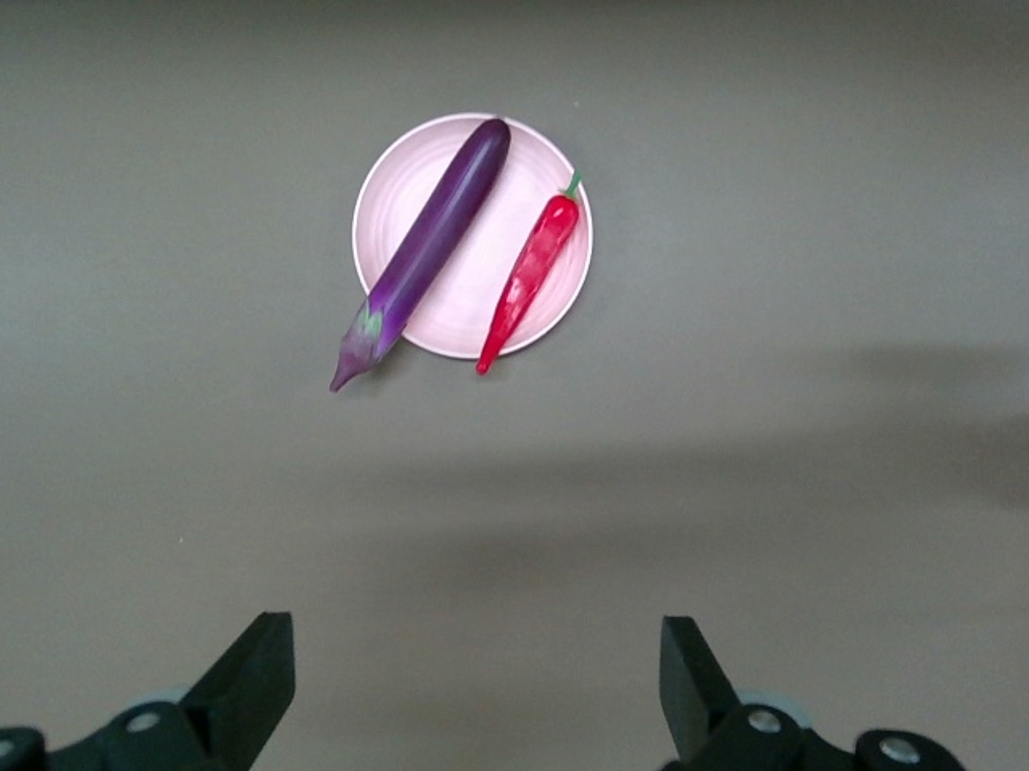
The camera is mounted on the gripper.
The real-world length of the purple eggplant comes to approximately 25 centimeters.
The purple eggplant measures 4 centimeters across.
